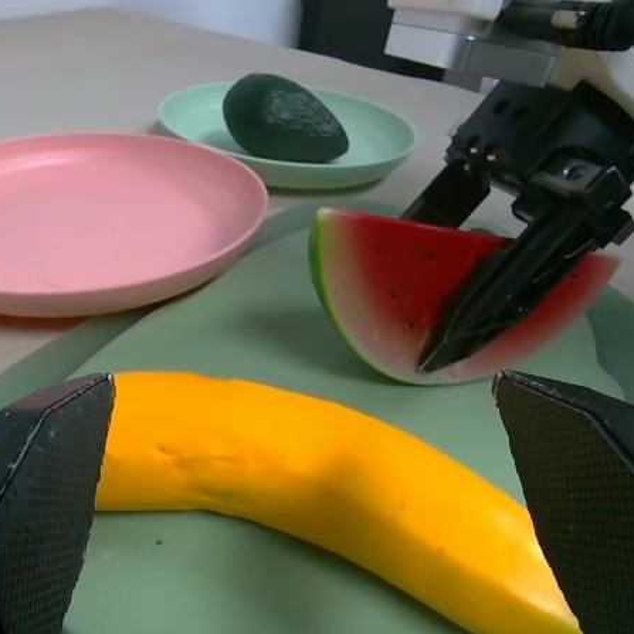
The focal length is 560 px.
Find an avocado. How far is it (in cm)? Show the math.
Location: (278, 121)
Endpoints: (224, 114), (338, 121)
Size in pixels = sqrt((338 - 224)**2 + (121 - 114)**2) = 114 px
True size ~ 8.0 cm
Depth = focal length * true size / size in pixels = 560 * 8.0 / 114 = 39.3 cm
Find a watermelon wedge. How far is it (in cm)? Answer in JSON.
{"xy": [386, 273], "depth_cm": 20.2}
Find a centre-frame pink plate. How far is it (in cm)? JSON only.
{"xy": [74, 223], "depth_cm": 30.4}
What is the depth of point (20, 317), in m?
0.242
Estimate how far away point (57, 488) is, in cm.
7.5
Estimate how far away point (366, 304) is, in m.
0.206
